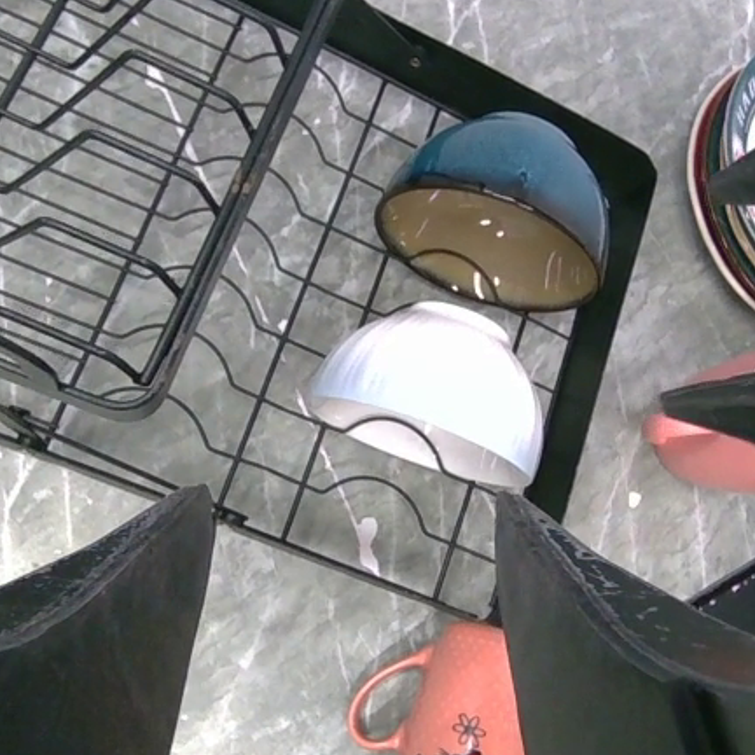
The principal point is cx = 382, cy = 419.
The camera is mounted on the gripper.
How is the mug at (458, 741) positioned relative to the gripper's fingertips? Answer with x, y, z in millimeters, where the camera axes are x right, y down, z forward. [43, 139, 216]
